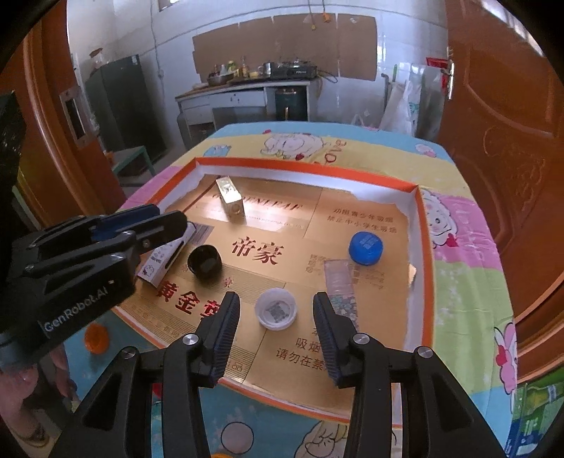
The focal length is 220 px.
Operator: What's the z-distance of the blue cap at <366, 247> from the camera?
(A) 133.9 cm (B) 33.8 cm (C) 17.0 cm (D) 67.3 cm
Robot: C
